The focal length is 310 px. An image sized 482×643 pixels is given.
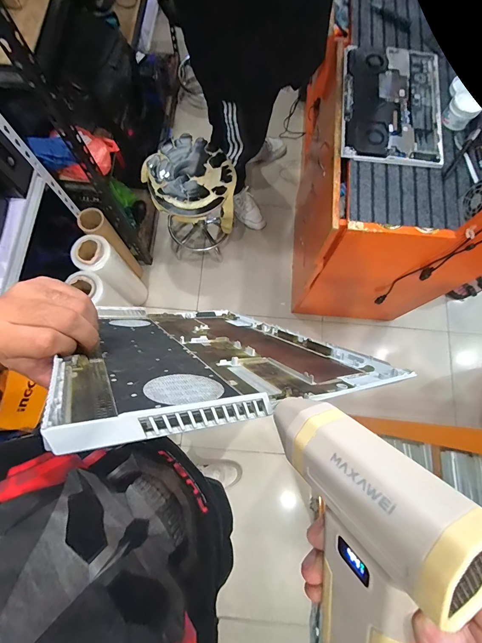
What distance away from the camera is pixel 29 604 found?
18.9 centimetres

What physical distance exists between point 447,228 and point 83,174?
100.8cm

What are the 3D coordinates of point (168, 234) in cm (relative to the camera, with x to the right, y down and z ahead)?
(-37.1, -44.3, 156.5)

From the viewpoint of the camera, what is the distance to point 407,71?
835mm

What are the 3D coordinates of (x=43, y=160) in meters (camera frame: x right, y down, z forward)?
(-0.556, -0.454, 0.867)

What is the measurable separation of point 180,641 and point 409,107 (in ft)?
3.627

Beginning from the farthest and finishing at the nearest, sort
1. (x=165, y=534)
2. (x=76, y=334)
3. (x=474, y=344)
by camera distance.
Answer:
(x=474, y=344)
(x=165, y=534)
(x=76, y=334)

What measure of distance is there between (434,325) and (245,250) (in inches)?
40.13

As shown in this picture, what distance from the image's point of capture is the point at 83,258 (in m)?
1.051

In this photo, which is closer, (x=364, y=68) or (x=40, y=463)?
(x=40, y=463)

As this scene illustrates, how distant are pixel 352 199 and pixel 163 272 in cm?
105.0

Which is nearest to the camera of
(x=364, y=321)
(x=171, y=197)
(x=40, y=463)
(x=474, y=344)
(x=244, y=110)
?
(x=40, y=463)

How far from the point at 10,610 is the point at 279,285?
4.620 feet

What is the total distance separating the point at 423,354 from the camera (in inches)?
57.03

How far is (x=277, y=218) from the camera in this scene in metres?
1.596

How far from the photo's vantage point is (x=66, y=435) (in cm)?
12.8

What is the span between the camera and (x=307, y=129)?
155.3 centimetres

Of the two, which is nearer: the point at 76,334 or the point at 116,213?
the point at 76,334

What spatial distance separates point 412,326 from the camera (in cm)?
151.2

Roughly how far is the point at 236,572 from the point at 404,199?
153.7cm

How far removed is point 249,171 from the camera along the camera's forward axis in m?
1.755

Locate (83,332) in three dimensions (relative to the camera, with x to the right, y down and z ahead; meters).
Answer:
(-0.121, 0.009, 0.236)

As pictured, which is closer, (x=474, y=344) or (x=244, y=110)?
(x=244, y=110)
